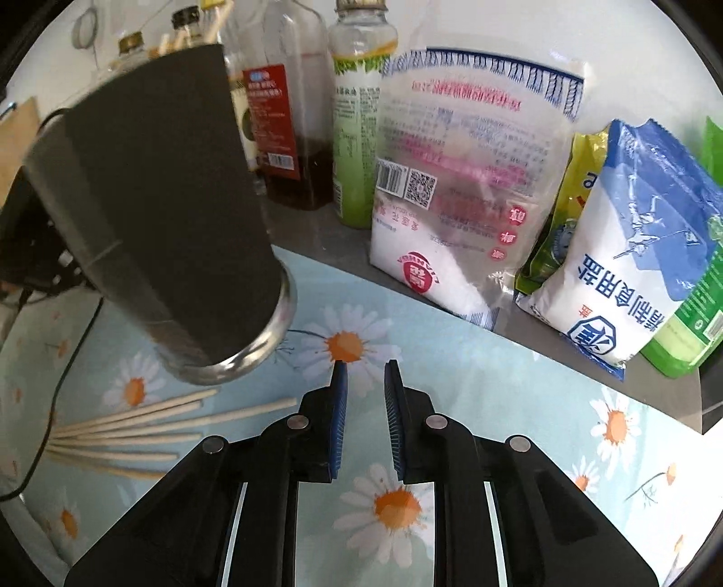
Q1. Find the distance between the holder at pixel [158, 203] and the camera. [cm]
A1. About 7.5 cm.

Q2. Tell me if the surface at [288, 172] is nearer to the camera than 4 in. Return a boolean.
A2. False

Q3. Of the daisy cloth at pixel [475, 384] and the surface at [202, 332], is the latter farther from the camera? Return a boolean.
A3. False

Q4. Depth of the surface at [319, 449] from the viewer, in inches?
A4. Looks like 3.1 in.

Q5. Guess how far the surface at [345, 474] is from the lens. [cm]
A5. Around 12.2 cm.

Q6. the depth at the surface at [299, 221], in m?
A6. Approximately 0.246 m.

